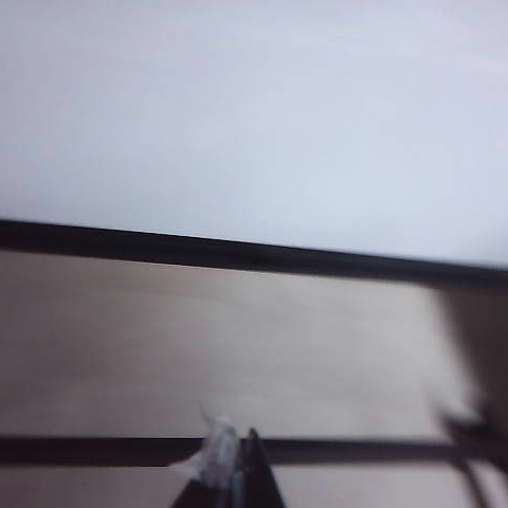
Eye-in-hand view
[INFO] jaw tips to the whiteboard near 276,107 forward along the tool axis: 32.9 cm.
